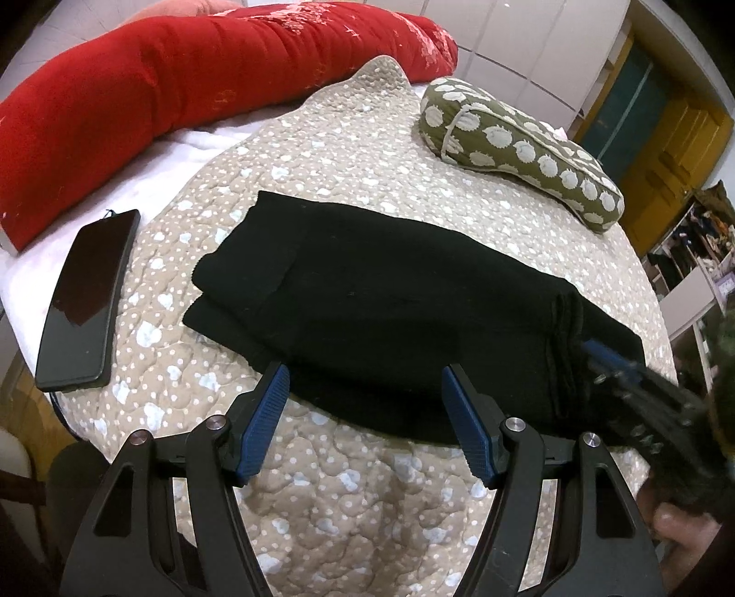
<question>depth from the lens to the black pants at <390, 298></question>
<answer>Roughly 16.7 cm.</answer>
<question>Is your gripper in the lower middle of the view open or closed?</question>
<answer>It is open, with its two fingers spread apart.</answer>
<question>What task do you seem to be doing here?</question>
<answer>Folding a black garment</answer>
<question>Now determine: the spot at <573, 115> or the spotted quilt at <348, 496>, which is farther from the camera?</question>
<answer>The spot at <573, 115>.</answer>
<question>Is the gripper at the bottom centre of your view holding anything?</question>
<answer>No, there is nothing held between its fingers.</answer>
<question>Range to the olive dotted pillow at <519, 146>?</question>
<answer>Roughly 31.3 cm.</answer>
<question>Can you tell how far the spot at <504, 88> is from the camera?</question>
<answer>Roughly 137.9 cm.</answer>
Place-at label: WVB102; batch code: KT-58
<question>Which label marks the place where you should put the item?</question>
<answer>WVB102</answer>
